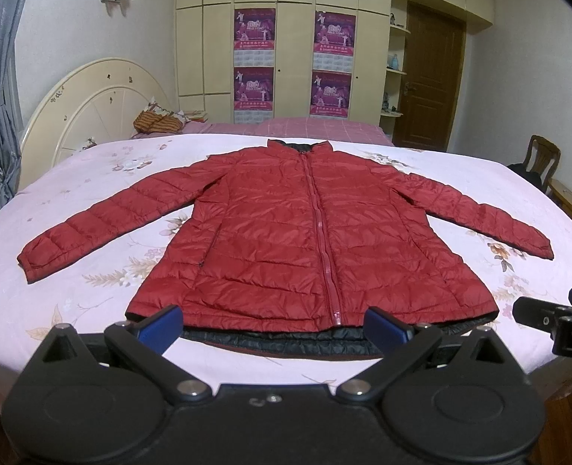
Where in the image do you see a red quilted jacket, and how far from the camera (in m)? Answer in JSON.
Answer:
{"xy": [281, 243], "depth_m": 0.390}

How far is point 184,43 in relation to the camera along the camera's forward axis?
6.724 feet

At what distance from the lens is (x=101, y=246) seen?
0.375 metres

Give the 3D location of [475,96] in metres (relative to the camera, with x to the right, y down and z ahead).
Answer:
(2.193, -1.574, 2.376)

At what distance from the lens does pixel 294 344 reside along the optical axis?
26.0 centimetres

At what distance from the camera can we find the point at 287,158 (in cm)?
66.4

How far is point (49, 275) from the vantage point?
0.307 m

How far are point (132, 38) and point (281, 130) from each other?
4.351 feet

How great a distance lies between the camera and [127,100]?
1.498m

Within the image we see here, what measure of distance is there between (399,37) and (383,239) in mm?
3017

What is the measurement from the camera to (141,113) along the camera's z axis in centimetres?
169.7

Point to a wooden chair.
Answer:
(543, 157)

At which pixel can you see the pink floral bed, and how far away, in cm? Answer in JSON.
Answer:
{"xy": [76, 295], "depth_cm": 28.8}

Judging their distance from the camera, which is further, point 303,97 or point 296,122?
point 303,97

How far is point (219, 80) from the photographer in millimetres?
2320

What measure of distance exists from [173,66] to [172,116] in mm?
727

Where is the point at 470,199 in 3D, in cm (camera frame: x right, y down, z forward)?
(45.5, -8.4, 57.4)

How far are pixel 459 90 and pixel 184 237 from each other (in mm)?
3573

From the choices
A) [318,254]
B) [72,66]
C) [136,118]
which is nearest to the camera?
[318,254]

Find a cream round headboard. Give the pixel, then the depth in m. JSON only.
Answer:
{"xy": [91, 105], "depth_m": 1.144}

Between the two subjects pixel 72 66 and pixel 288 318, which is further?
pixel 72 66
